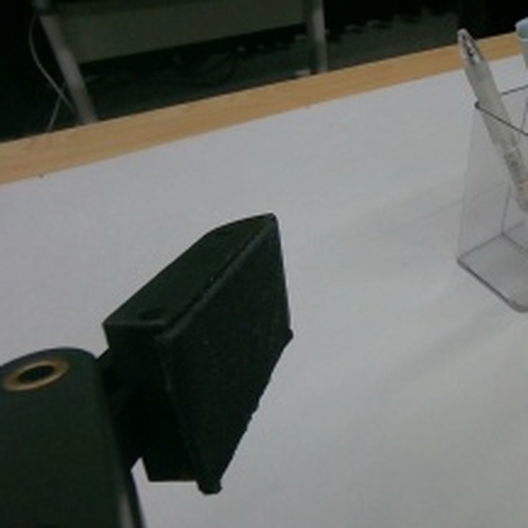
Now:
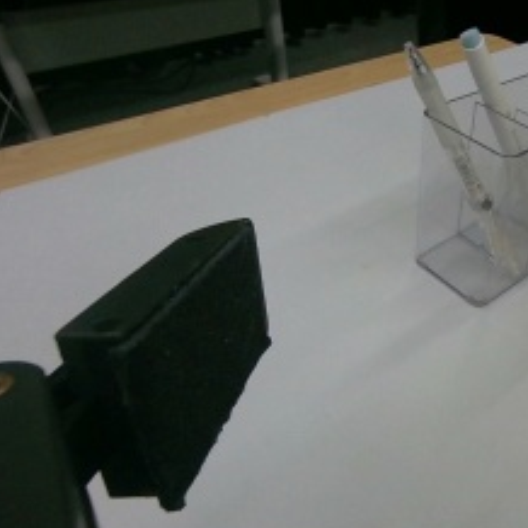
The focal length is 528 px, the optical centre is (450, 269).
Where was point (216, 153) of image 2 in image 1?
[256, 143]
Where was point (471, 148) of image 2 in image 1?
[523, 144]
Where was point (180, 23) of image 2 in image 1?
[225, 16]
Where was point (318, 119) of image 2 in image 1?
[359, 112]
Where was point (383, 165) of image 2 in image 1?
[425, 161]
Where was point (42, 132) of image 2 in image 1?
[89, 118]
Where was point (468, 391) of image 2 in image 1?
[509, 402]
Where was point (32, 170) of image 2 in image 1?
[76, 155]
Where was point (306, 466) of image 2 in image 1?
[337, 473]
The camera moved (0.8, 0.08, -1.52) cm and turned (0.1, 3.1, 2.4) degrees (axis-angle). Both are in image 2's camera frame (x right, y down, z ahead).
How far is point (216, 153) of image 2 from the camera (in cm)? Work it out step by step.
Same point in image 1: (256, 143)
Lens distortion: small
Without the rotation = (256, 143) rotated by (-0.1, -3.1, -2.4) degrees = (218, 150)
Shift in y = 150 − 153 = -3 px, too small to triangulate
Estimated depth ≈ 41.3 cm
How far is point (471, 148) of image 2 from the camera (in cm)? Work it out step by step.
Same point in image 1: (523, 144)
Lens distortion: small
Without the rotation = (523, 144) rotated by (-0.1, -3.1, -2.4) degrees = (489, 143)
Shift in x = 489 − 471 = 18 px
Pixels from centre = 489 − 450 = 39 px
Depth = (focal length × move right − pixels from centre × move ahead) ÷ shift = (528 × 0.8 − 39 × (-1.52)) ÷ 18 = (422.4 − (-59.28)) ÷ 18 = 481.68 ÷ 18 = 26.8 cm
